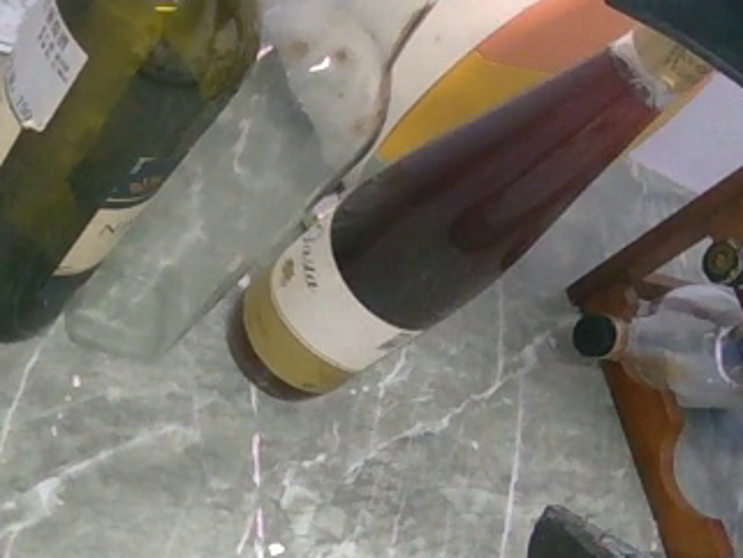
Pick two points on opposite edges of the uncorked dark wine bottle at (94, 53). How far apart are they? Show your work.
Actual span ≈ 7.1 cm
Opposite edges: (27, 14), (209, 121)
Apparent span = √((209 − 27)² + (121 − 14)²) = 211 px
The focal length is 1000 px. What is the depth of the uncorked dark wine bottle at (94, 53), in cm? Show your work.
Depth = focal length × actual span ÷ apparent span = 1000 × 7.1 ÷ 211 = 33.6 cm
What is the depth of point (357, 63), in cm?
36.2
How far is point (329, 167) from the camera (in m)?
0.391
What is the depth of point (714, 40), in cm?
32.3
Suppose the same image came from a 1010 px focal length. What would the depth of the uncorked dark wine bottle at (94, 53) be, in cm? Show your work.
Depth = focal length × actual span ÷ apparent span = 1010 × 7.1 ÷ 211 = 34.0 cm
